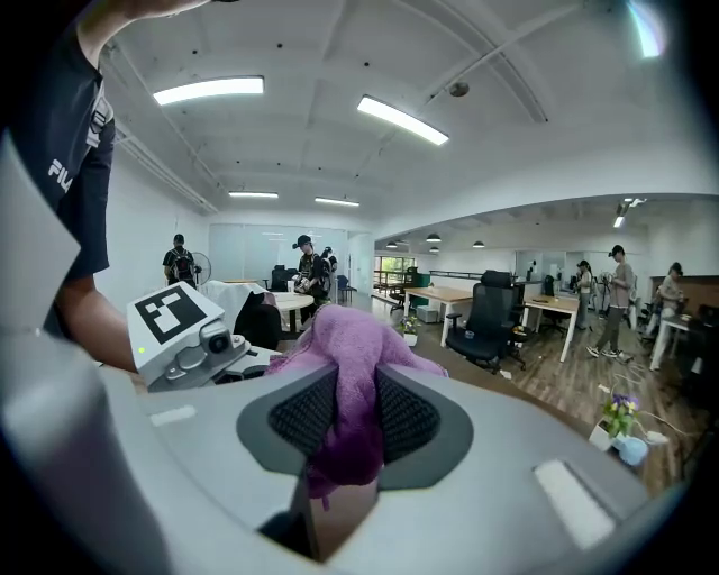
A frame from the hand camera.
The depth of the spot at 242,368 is 0.124 metres.
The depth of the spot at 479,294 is 1.682 metres.
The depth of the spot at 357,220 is 5.694 metres.
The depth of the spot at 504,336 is 1.236 metres.
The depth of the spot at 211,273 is 4.136 metres.
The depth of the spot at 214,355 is 0.112 metres.
